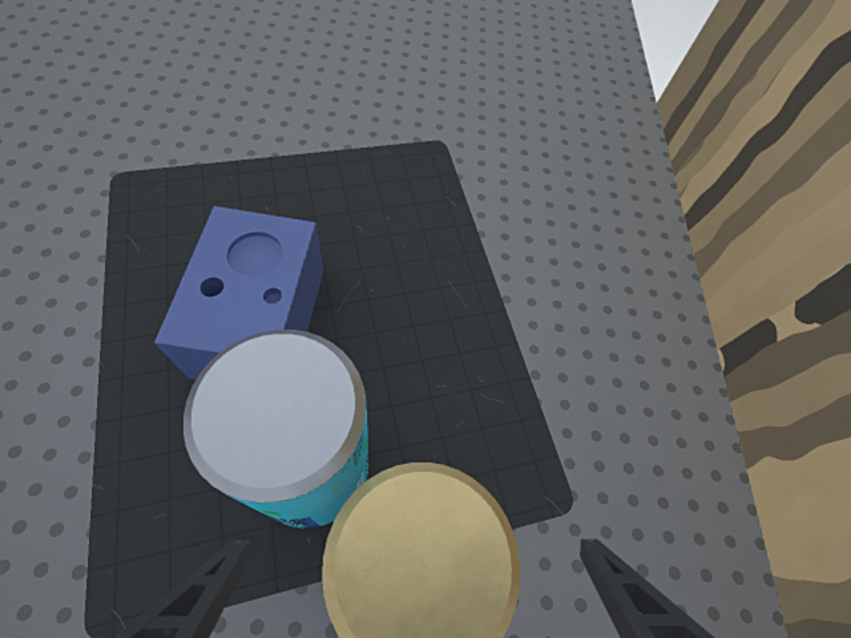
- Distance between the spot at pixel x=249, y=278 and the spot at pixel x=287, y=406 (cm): 12
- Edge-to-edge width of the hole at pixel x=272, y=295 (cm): 1
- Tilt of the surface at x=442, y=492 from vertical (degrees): 90
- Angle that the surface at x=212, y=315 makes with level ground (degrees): 0
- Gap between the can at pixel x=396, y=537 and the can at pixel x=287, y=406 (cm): 1
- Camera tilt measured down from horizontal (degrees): 62
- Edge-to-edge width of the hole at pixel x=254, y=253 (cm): 3
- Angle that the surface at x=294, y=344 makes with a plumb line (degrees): 90
